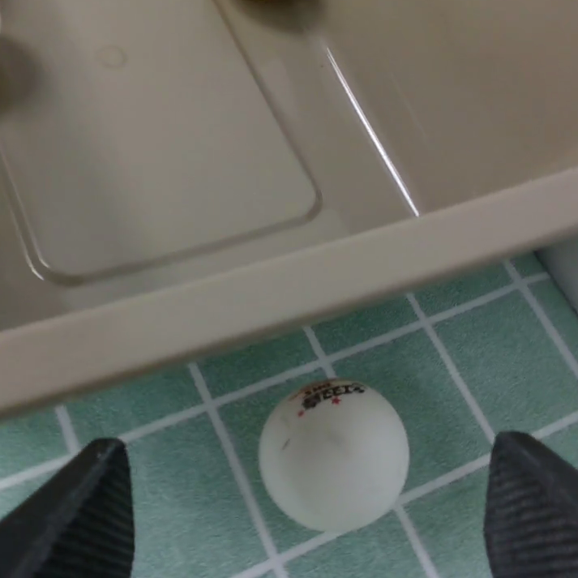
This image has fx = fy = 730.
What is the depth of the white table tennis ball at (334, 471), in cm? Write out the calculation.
Real span ~ 3.8 cm
Edge pixels: (334, 380), (334, 530)
Span in pixels = 530 - 380 = 150 px
Depth = focal length * real span / span in pixels = 730 * 3.8 / 150 = 18.5 cm
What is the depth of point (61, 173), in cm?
23.8
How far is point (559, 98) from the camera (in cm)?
21.4
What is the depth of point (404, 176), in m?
0.263
